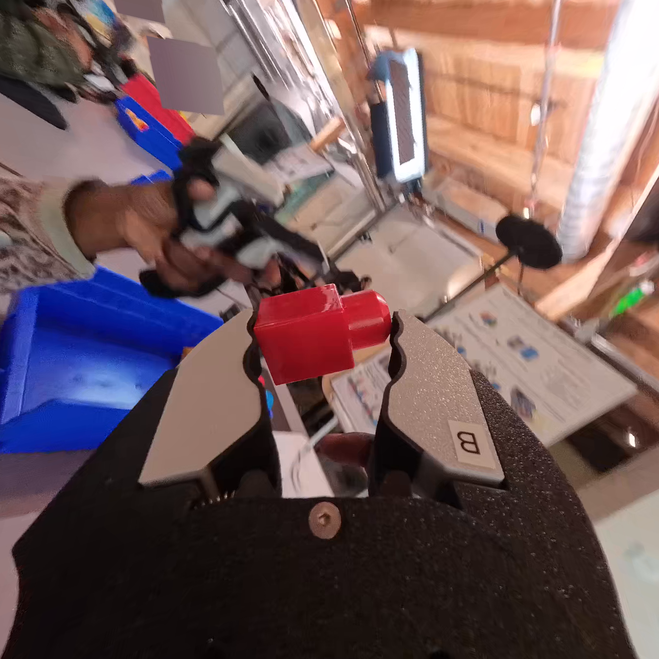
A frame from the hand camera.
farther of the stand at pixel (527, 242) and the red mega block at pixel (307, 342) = the stand
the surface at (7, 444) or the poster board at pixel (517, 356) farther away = the poster board at pixel (517, 356)
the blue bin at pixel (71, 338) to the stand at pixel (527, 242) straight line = 1.87 m
